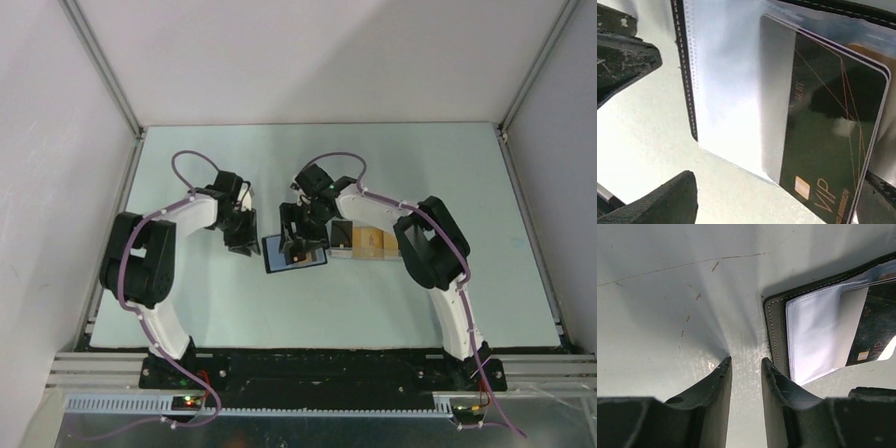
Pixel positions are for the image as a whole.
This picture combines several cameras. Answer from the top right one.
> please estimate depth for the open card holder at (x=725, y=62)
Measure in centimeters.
15.8
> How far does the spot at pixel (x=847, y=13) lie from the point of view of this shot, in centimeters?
11.6
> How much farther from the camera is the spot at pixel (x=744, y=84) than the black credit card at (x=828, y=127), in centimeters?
2.5
